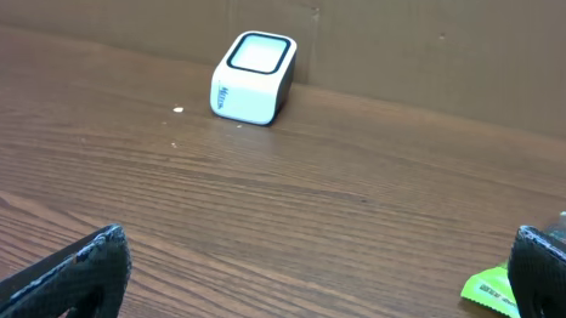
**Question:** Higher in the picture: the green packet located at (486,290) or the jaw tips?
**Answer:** The jaw tips are higher in the picture.

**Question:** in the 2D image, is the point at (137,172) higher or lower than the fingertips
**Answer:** The point at (137,172) is higher in the 2D image.

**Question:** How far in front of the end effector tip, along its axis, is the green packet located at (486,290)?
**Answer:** Close to 137 millimeters.

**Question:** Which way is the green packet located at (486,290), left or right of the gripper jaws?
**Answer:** For the green packet located at (486,290), it's right.

